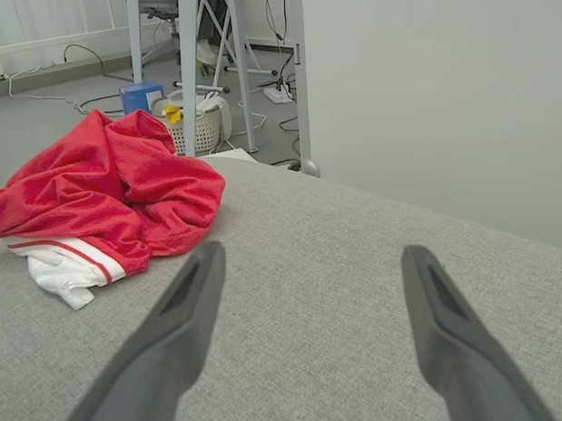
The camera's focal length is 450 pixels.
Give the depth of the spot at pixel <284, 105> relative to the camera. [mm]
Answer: Around 1838 mm
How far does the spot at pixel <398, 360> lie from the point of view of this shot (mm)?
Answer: Around 240 mm
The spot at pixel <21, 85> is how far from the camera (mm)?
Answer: Around 2399 mm
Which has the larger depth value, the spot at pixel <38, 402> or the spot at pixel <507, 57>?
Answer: The spot at pixel <507, 57>
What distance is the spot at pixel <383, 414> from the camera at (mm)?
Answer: Around 214 mm
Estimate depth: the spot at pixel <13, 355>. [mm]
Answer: Around 285 mm
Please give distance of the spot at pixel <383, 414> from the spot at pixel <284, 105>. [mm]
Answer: Around 1709 mm
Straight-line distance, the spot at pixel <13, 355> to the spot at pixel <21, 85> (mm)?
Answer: Around 2551 mm
